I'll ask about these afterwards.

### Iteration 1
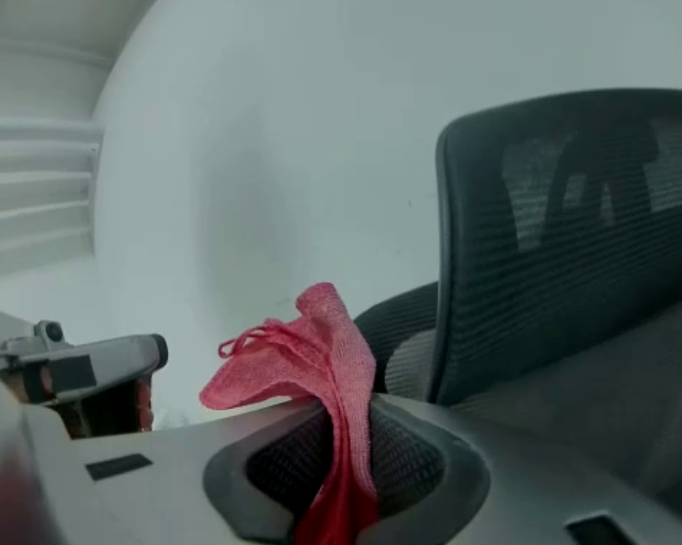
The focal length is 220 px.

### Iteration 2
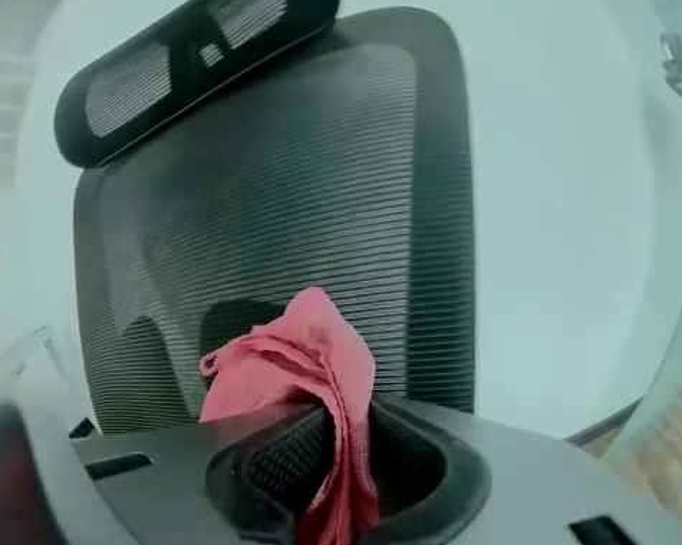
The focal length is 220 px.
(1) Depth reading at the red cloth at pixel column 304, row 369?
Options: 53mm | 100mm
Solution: 100mm
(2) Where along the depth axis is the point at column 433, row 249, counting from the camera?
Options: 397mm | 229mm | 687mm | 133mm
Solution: 133mm
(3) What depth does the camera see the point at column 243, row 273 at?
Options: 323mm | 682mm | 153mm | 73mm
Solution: 153mm
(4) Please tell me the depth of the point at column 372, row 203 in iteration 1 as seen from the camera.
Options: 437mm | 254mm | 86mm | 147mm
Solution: 254mm
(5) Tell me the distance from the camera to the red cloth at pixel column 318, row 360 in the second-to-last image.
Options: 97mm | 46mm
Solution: 97mm
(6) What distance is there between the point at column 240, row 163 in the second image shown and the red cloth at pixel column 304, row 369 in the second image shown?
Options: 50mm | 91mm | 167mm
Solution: 167mm
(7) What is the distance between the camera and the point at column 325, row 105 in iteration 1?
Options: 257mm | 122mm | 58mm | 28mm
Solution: 257mm
